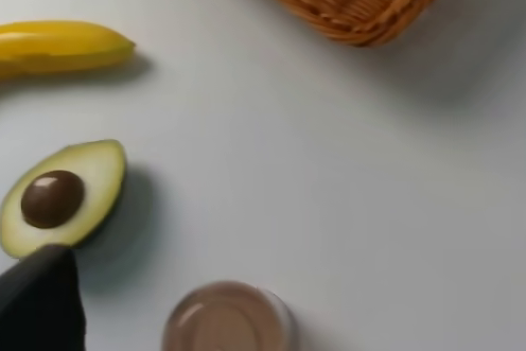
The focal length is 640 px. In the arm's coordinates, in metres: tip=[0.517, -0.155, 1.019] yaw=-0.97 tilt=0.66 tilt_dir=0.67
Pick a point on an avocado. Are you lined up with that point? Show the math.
Avocado: at (58, 203)
Where the gripper would land, going straight down: (336, 270)
Offset right in the image ≈ -0.166 m
Offset up in the image ≈ 0.040 m
Image right, in the arm's axes = (cos(yaw), sin(yaw)) = (cos(-0.97), sin(-0.97)) = (0.565, -0.825)
Image up, in the arm's axes = (-sin(yaw), cos(yaw)) = (0.825, 0.565)
Move = offset right × image right + offset up × image up = -0.166 × (0.565, -0.825) + 0.040 × (0.825, 0.565) = (-0.061, 0.160) m
New position = tip + move = (0.517, -0.155) + (-0.061, 0.160) = (0.456, 0.005) m
Length of the move = √((-0.061)² + 0.160²) = 0.171 m
Lined up (within 0.02 m)? 0.171 ≥ 0.02, so no
